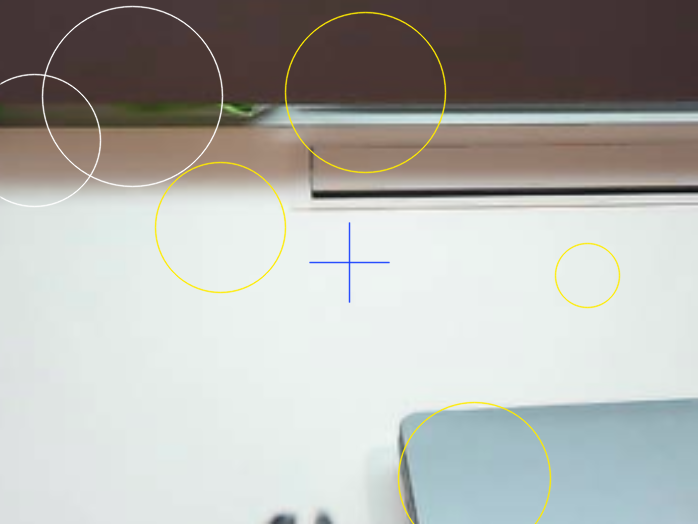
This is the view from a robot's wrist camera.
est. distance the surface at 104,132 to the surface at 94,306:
25 cm
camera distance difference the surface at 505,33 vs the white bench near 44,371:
25 cm
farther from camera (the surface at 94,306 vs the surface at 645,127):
the surface at 645,127
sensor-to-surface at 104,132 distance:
67 cm
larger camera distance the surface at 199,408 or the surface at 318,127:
the surface at 318,127
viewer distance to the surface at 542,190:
59 cm
